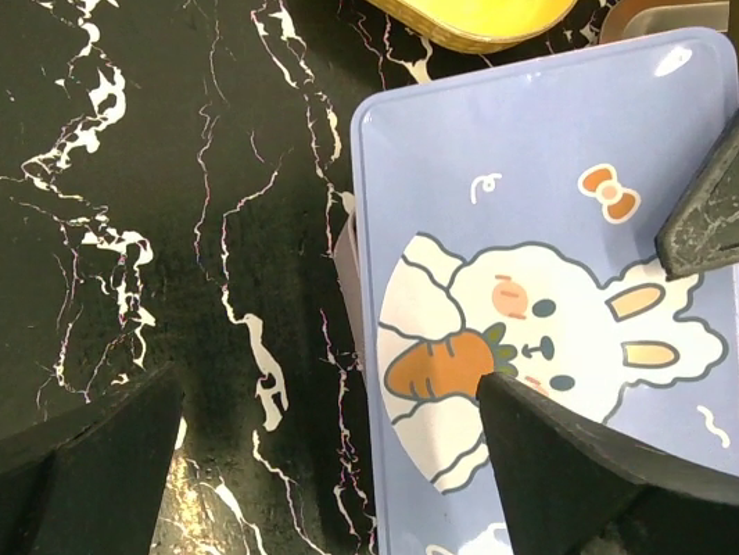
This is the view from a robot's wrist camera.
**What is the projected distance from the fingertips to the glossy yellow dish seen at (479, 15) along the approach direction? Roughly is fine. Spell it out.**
eight inches

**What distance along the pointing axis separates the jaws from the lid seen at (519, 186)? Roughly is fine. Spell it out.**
two inches

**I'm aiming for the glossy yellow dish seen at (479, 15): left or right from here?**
right

